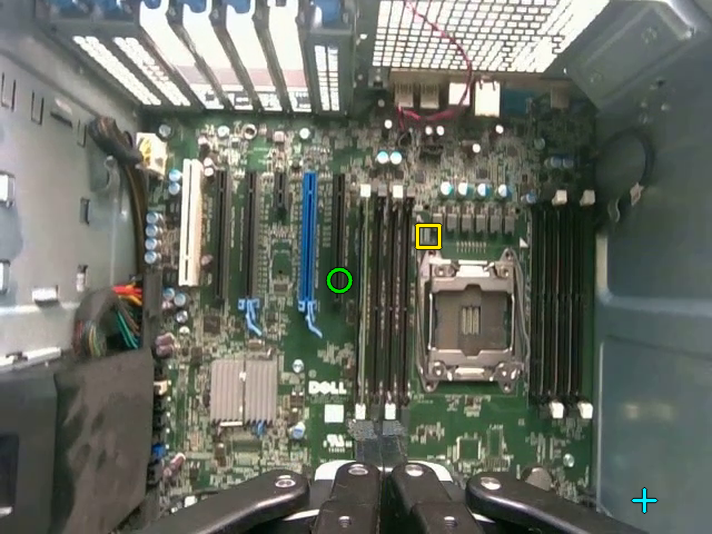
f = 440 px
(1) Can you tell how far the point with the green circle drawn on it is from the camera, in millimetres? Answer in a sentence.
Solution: It's roughly 309mm from the lens.
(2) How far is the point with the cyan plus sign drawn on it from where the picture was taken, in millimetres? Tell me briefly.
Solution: 261mm or so.
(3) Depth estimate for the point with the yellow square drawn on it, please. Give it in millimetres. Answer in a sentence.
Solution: Its depth is about 315mm.
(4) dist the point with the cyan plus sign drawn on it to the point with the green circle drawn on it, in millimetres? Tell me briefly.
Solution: Estimated: 232mm.
